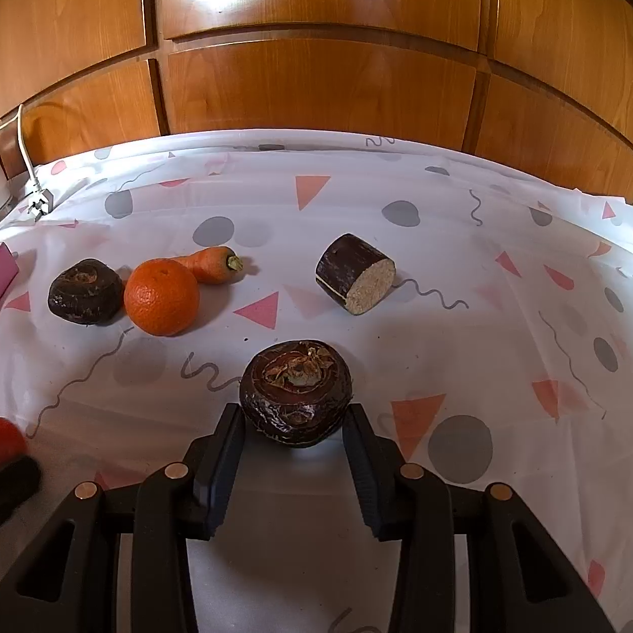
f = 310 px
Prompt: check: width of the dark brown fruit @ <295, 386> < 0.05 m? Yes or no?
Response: Yes

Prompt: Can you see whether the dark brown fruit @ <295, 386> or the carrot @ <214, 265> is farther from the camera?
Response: The carrot

